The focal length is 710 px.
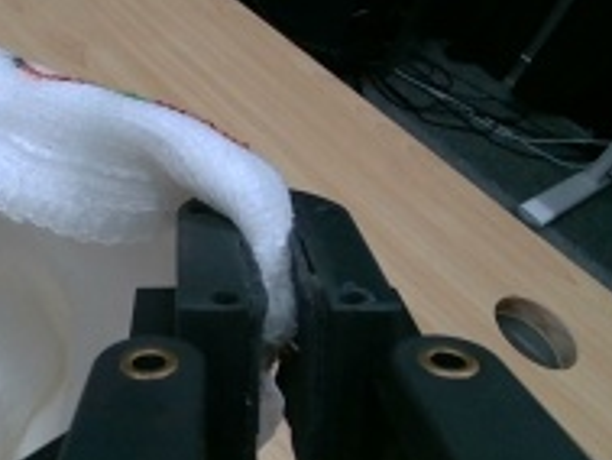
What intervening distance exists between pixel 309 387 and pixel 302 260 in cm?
1.6

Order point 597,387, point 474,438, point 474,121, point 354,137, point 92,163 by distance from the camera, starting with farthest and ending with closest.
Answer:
point 474,121, point 354,137, point 597,387, point 92,163, point 474,438

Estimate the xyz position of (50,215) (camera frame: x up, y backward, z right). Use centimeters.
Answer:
(0.2, -11.8, -4.5)

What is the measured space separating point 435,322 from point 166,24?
288 mm

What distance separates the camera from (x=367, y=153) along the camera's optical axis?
1.589 feet

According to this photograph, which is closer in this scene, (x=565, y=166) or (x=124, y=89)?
(x=124, y=89)

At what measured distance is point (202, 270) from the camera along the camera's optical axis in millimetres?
82

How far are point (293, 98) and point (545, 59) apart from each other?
1814 mm

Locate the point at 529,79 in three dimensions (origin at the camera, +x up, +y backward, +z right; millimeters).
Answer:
(448, -2180, 648)

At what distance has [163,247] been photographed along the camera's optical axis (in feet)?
0.397

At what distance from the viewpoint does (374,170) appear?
47.2 centimetres

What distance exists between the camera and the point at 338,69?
5.905 feet

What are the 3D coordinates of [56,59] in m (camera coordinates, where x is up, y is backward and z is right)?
(0.108, -0.425, -0.158)

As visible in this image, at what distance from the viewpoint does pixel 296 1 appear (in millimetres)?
1632

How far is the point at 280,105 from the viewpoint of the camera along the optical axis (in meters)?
0.486

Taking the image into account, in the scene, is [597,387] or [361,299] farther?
[597,387]

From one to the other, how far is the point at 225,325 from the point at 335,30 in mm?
1666

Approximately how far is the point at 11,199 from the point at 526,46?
2248 millimetres

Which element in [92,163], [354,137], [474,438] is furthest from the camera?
[354,137]

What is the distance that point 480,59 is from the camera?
7.439 ft

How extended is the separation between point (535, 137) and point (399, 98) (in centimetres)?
41.0

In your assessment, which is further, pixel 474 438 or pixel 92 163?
pixel 92 163

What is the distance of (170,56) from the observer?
0.477m
